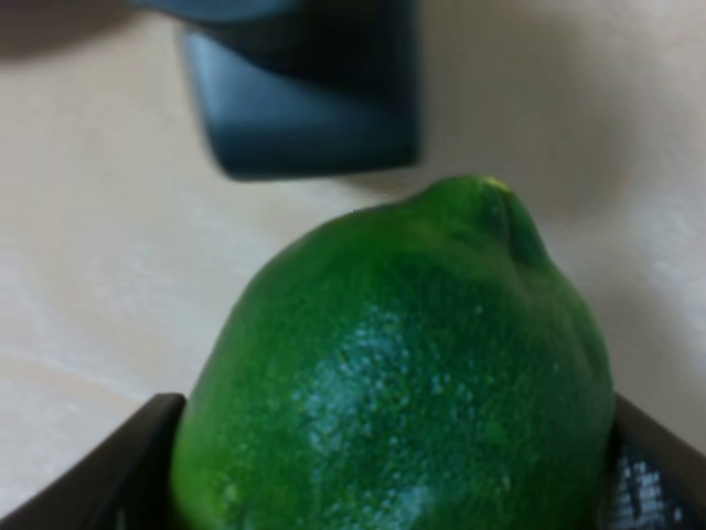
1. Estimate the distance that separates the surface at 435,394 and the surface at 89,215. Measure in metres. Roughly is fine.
That's roughly 0.18 metres.
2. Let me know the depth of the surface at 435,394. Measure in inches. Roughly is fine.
It's roughly 3 inches from the lens.
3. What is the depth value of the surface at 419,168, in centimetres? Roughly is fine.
About 21 centimetres from the camera.
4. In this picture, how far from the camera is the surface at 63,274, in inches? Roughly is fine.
The camera is 9 inches from the surface at 63,274.
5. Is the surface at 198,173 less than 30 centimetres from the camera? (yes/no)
yes
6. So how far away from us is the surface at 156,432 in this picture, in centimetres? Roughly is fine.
I'd estimate 10 centimetres.
